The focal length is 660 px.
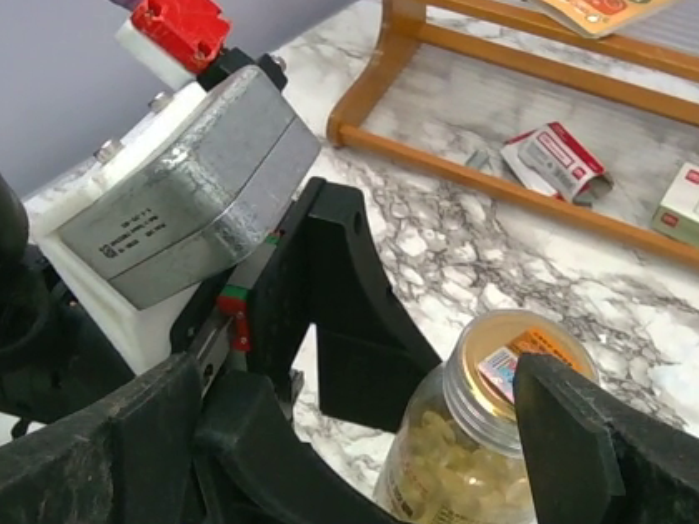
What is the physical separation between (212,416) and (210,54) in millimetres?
79

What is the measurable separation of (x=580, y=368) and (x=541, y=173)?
1.384 feet

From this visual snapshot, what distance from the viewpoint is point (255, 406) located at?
0.480 feet

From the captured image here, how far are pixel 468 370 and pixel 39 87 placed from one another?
22.60 inches

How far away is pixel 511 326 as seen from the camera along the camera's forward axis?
0.177 metres

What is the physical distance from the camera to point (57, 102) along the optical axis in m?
0.632

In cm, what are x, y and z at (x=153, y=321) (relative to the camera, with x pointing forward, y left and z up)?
(15.2, 4.4, -1.4)

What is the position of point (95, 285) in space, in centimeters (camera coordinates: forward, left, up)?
(13.6, 5.1, -0.5)

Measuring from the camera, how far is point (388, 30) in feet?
2.069

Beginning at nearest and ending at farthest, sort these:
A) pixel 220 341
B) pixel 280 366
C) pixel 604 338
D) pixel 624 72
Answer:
pixel 220 341, pixel 280 366, pixel 604 338, pixel 624 72

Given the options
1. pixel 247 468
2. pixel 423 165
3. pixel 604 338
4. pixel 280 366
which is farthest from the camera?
pixel 423 165

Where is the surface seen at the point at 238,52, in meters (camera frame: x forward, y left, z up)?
(0.154, 0.025, 0.048)

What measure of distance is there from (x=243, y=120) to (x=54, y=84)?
1.865ft

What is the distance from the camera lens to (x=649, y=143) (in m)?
0.601

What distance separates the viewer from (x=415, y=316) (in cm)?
51.8

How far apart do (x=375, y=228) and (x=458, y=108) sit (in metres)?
0.168

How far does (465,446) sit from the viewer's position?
0.176m

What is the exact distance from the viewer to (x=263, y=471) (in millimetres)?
148

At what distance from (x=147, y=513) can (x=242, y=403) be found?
36 mm

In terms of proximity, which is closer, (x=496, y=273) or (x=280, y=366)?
(x=280, y=366)

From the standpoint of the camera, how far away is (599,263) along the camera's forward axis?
0.532 metres

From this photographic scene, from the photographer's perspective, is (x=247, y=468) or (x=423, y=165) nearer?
(x=247, y=468)

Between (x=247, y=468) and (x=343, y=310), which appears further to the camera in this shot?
(x=343, y=310)
